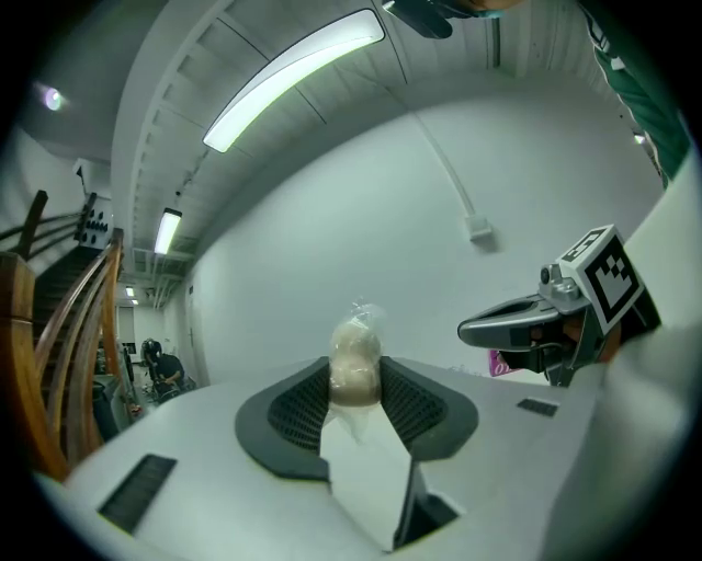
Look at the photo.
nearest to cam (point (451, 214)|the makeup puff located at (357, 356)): the makeup puff located at (357, 356)
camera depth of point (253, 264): 1223 millimetres
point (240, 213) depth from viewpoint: 1451 millimetres
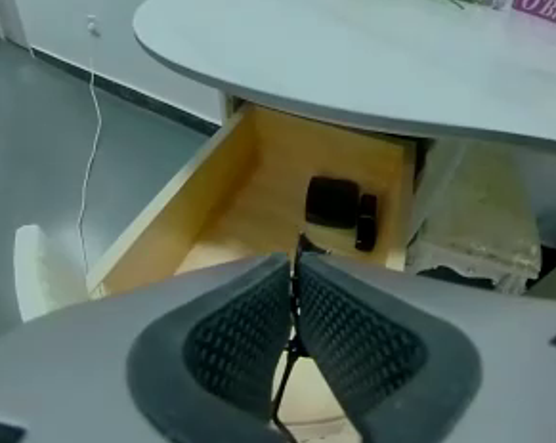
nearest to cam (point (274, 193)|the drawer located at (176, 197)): the drawer located at (176, 197)
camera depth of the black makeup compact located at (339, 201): 371 millimetres
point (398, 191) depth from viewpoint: 291 millimetres
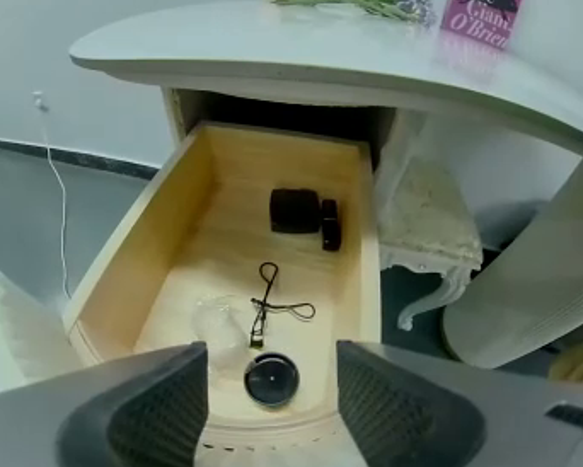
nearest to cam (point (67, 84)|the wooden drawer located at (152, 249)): the wooden drawer located at (152, 249)
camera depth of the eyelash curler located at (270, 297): 278 millimetres
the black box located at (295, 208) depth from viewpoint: 341 millimetres
